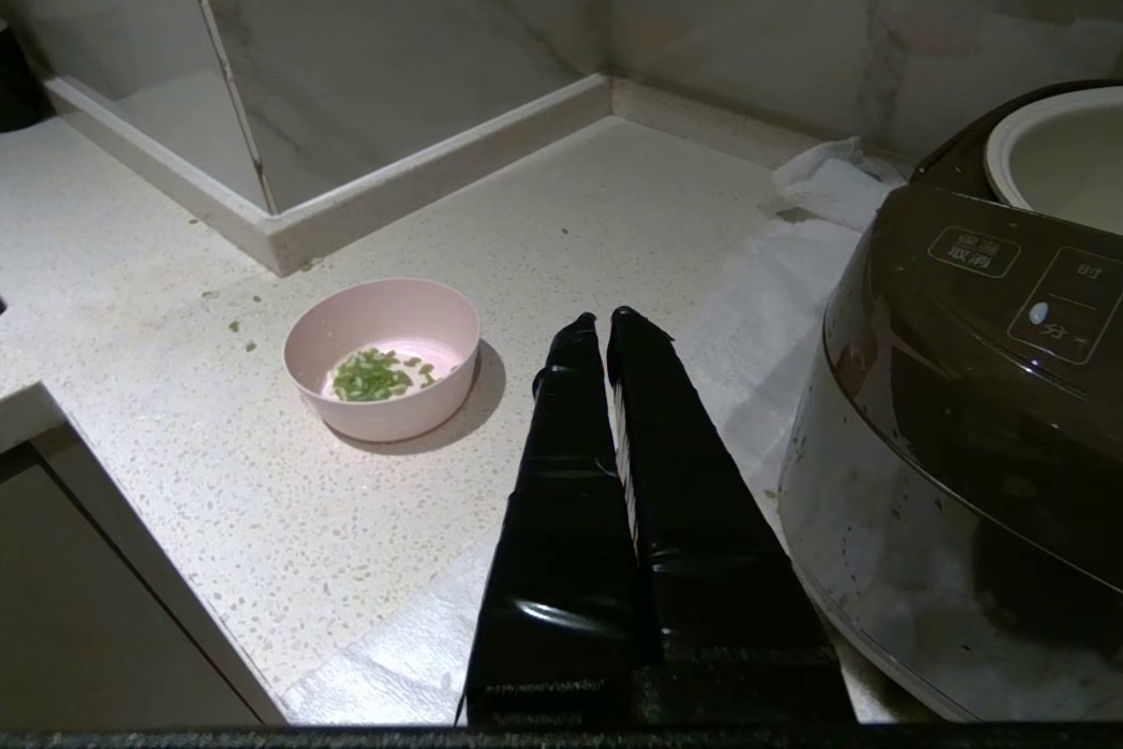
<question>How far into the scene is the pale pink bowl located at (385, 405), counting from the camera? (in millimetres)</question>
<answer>The depth is 378 millimetres.</answer>
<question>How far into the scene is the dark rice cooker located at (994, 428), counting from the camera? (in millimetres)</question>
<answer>The depth is 176 millimetres.</answer>
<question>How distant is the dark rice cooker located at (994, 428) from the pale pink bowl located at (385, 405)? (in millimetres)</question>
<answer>They're about 288 millimetres apart.</answer>
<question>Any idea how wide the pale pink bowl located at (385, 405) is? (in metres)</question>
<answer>Probably around 0.116 metres.</answer>
